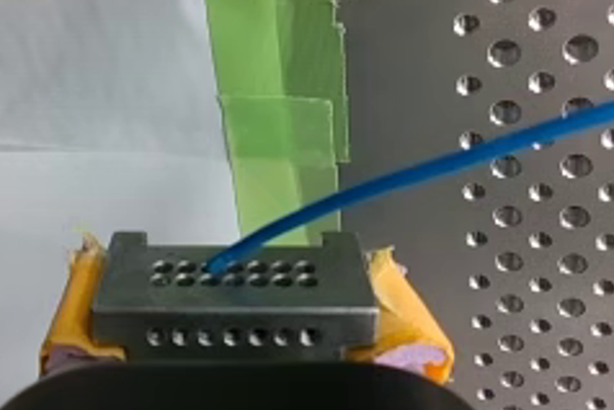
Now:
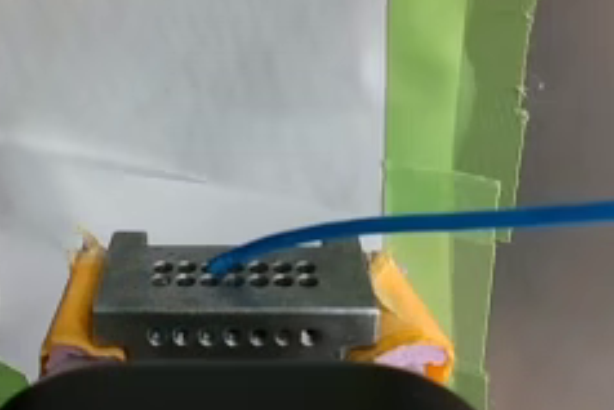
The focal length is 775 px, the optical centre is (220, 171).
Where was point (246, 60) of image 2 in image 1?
[68, 9]
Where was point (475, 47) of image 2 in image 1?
out of view
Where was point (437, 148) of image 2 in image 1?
[266, 74]
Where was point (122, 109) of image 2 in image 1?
out of view
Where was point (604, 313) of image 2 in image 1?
[447, 220]
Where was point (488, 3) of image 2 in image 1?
out of view
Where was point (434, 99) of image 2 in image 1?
[255, 23]
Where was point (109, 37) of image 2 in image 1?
out of view
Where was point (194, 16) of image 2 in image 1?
out of view
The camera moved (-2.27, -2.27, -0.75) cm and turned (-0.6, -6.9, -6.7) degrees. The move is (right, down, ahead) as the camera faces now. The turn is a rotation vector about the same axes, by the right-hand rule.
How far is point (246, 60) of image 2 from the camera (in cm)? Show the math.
Same point in image 1: (68, 9)
Lens distortion: small
Corrected for the turn = (68, 9) rotated by (0.6, 6.9, 6.7) degrees = (183, -8)
Shift in y = -8 - 60 = -68 px
Pixels from centre = -8 - 171 = -179 px
Depth = (focal length * move down - pixels from centre * move ahead) / shift = (775 * (-2.27) - (-179) * (-0.75)) / (-68) = (-1759.25 - 134.25) / (-68) = -1893.5 / (-68) = 27.8 cm
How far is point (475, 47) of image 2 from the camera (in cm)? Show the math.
Same point in image 1: out of view, so can't triangulate
Estimated depth: about 23.3 cm
